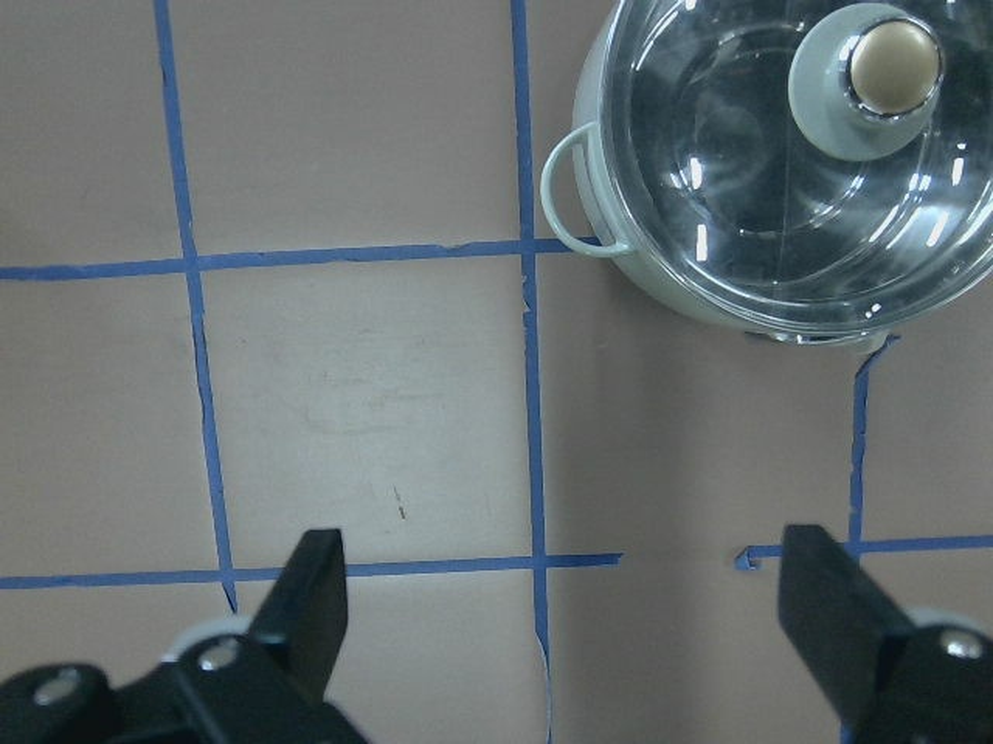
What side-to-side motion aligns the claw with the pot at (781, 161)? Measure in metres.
0.153 m to the right.
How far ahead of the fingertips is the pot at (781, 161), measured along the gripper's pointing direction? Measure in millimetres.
332 mm.
